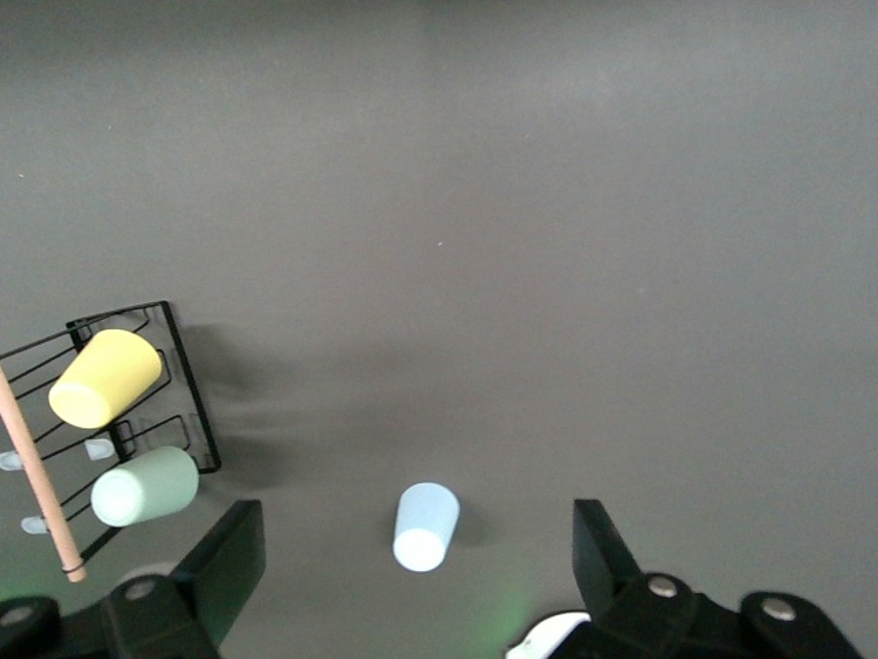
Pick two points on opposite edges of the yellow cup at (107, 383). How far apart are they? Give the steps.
Actual size ≈ 7.0 cm
Opposite edges: (78, 354), (128, 404)
Size in pixels = √((128 − 78)² + (404 − 354)²) = 71 px
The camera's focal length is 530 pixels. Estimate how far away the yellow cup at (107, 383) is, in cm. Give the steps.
Distance from the camera = focal length × actual size ÷ size in pixels = 530 × 7.0 ÷ 71 = 52.3 cm
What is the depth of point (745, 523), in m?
0.64
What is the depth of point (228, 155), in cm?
57.3
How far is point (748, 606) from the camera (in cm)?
9.8
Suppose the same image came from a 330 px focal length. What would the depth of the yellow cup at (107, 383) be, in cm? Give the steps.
Distance from the camera = focal length × actual size ÷ size in pixels = 330 × 7.0 ÷ 71 = 32.5 cm
